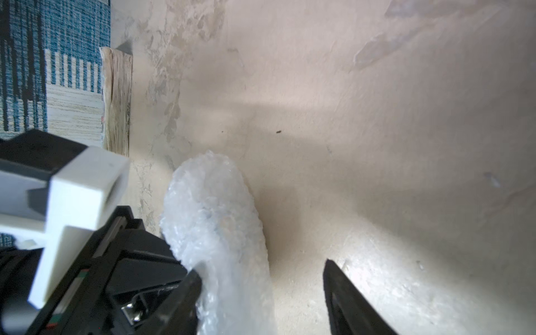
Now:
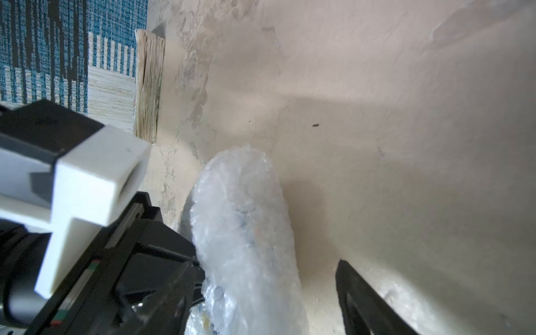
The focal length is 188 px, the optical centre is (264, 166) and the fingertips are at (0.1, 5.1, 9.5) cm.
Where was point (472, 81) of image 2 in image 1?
[383, 93]
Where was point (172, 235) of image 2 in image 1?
[155, 240]
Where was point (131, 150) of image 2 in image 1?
[112, 165]
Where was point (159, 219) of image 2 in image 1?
[142, 228]
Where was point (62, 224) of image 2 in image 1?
[56, 233]
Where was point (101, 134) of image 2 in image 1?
[86, 153]
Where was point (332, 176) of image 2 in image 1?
[295, 174]
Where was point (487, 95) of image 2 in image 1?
[392, 103]
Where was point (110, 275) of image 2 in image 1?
[99, 280]
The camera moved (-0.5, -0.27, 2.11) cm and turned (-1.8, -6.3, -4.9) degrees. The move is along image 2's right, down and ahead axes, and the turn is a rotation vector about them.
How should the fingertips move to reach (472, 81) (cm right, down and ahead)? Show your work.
Match in image 1: (383, 93)
Lens distortion: small
Without the rotation = (383, 93) rotated by (1.8, 6.3, 4.9) degrees = (423, 92)
Parallax in x = 423 − 472 = -49 px
Pixels from centre = 423 − 264 = 159 px
Depth = (focal length × move right − pixels from centre × move ahead) ÷ parallax = (188 × (-0.5) − 159 × 2.11) ÷ (-49) = (-94 − 335.49) ÷ (-49) = -429.49 ÷ (-49) = 8.8 cm
Right of the camera ≈ 9.7 cm
Down from the camera ≈ -3.7 cm
From the fingertips = (right, down, depth) − fingertips = (9.7, -3.7, 8.8) − (0.1, 5.1, 9.5) = (9.6, -8.8, -0.7) cm
Between the fingers? no
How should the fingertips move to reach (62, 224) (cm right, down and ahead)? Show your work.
Match in image 1: (56, 233)
Lens distortion: small
Without the rotation = (56, 233) rotated by (1.8, 6.3, 4.9) degrees = (95, 205)
Parallax in x = 95 − 62 = 33 px
Pixels from centre = 95 − 264 = -169 px
Depth = (focal length × move right − pixels from centre × move ahead) ÷ parallax = (188 × (-0.5) − (-169) × 2.11) ÷ 33 = (-94 − (-356.59)) ÷ 33 = 262.59 ÷ 33 = 8.0 cm
Right of the camera ≈ -8.6 cm
Down from the camera ≈ 2.3 cm
From the fingertips = (right, down, depth) − fingertips = (-8.6, 2.3, 8.0) − (0.1, 5.1, 9.5) = (-8.7, -2.8, -1.5) cm
Between the fingers? no
